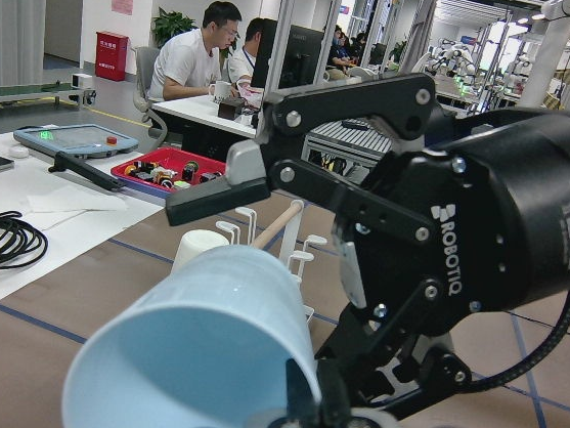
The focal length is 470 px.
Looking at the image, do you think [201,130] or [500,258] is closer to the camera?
[500,258]

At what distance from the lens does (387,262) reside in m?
0.182

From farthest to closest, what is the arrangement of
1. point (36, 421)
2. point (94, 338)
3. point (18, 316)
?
point (18, 316) → point (36, 421) → point (94, 338)

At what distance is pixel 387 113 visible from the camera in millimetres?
168

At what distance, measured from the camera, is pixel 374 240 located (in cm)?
17.9

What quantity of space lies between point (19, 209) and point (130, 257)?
1.263 ft

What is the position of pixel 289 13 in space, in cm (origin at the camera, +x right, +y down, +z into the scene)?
(1.1, -53.9, 128.4)

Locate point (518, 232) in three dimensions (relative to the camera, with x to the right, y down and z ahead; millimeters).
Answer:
(82, 7, 168)

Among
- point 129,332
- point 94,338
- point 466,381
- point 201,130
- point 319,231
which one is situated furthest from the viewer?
point 201,130

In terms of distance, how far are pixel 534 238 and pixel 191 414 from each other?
0.147m

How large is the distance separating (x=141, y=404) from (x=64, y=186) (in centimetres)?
109.3

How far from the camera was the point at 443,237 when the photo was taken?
0.184 meters

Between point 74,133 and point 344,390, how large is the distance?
1470mm

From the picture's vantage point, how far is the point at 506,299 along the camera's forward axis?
0.183m

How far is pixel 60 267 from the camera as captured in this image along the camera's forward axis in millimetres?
713

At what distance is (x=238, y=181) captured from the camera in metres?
0.165

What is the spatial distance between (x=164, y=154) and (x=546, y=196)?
4.438 feet

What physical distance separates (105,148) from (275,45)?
561 mm

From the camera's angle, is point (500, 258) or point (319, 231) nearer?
point (500, 258)

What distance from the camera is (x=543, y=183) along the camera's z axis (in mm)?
171

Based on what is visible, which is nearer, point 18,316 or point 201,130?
point 18,316

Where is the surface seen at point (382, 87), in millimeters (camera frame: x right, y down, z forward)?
(33, -44, 164)

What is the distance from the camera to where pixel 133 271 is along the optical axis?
29.46 inches
